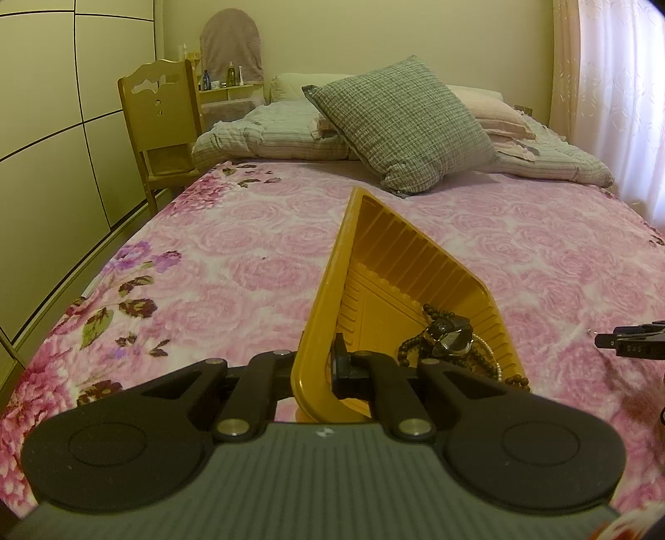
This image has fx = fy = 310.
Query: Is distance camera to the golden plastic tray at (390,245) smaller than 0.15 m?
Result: No
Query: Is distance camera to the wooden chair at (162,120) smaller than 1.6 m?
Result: Yes
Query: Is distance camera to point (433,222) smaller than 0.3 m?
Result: No
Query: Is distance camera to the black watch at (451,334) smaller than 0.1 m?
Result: No
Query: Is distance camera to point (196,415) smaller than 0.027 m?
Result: No
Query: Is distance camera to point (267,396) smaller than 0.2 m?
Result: Yes
